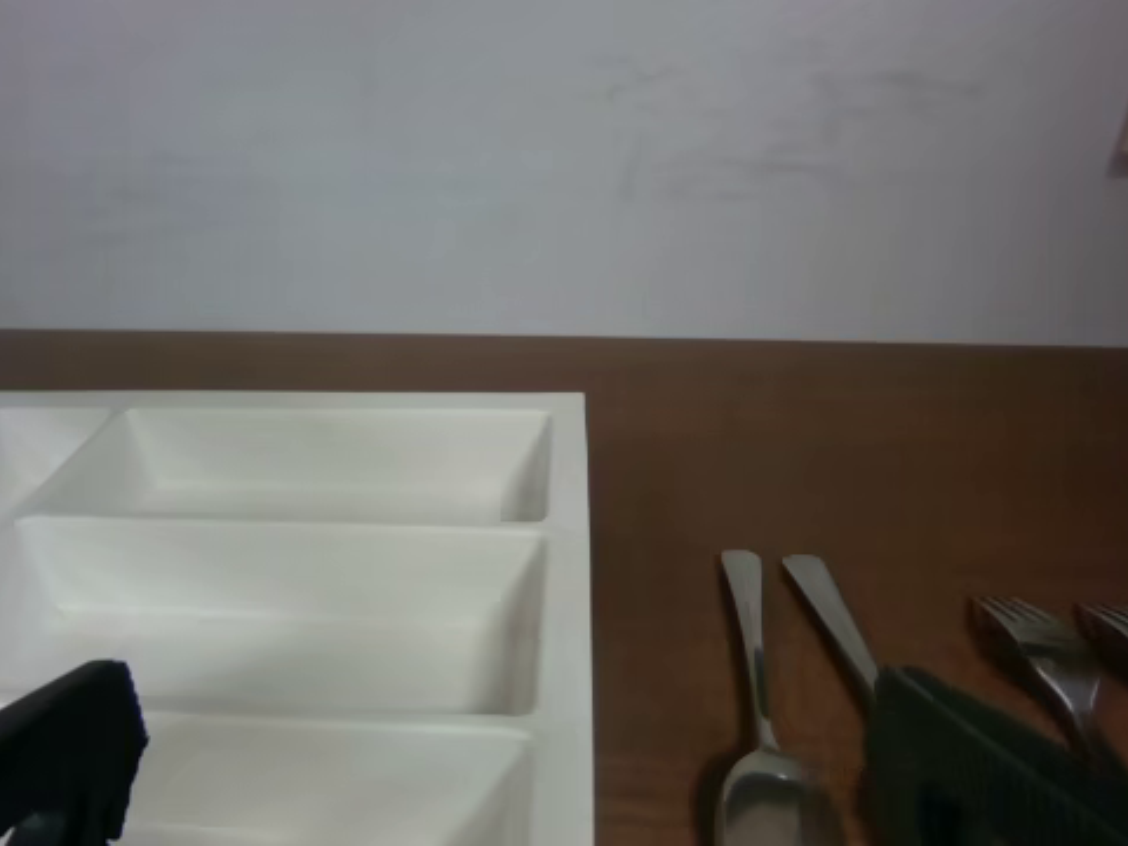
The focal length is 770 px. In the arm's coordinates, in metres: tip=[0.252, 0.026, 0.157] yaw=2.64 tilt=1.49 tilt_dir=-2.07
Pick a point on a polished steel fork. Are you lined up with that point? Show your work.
Polished steel fork: pixel (1035, 647)
Where the gripper would land if lowered vertically: below the image
Gap right in the image ≈ 0.213 m
Gap up in the image ≈ 0.159 m
Image right, in the arm's axes = (cos(yaw), sin(yaw)) = (cos(2.64), sin(2.64)) = (-0.877, 0.481)
Image up, in the arm's axes = (-sin(yaw), cos(yaw)) = (-0.481, -0.877)
Move = gap right · image right + gap up · image up = 0.213 · (-0.877, 0.481) + 0.159 · (-0.481, -0.877) = (-0.263, -0.037) m
New position = tip + move = (0.252, 0.026) + (-0.263, -0.037) = (-0.011, -0.011) m
Distance to move = √((-0.263)² + (-0.037)²) = 0.266 m
Lined up (within 0.02 m)? 0.266 ≥ 0.02, so no
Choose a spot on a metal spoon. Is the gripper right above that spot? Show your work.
Metal spoon: pixel (774, 811)
Where the gripper would land if lowered vertically: below the image
Gap right in the image ≈ 0.090 m
Gap up in the image ≈ 0.096 m
Image right, in the arm's axes = (cos(yaw), sin(yaw)) = (cos(2.64), sin(2.64)) = (-0.877, 0.481)
Image up, in the arm's axes = (-sin(yaw), cos(yaw)) = (-0.481, -0.877)
Move = gap right · image right + gap up · image up = 0.090 · (-0.877, 0.481) + 0.096 · (-0.481, -0.877) = (-0.125, -0.041) m
New position = tip + move = (0.252, 0.026) + (-0.125, -0.041) = (0.127, -0.015) m
Distance to move = √((-0.125)² + (-0.041)²) = 0.132 m
Lined up (within 0.02 m)? 0.132 ≥ 0.02, so no
